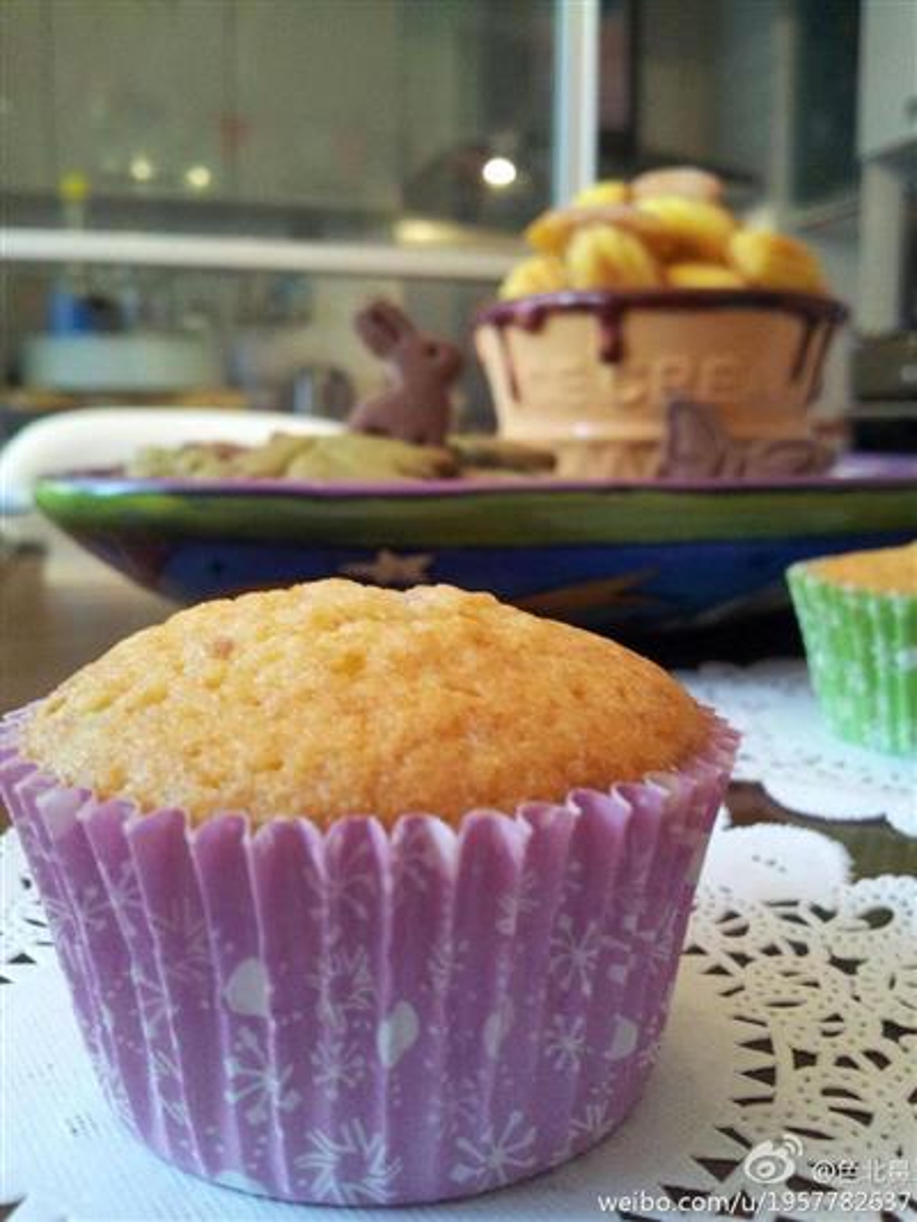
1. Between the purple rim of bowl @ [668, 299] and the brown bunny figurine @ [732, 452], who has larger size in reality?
the purple rim of bowl
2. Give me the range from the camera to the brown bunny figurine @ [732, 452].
552 millimeters
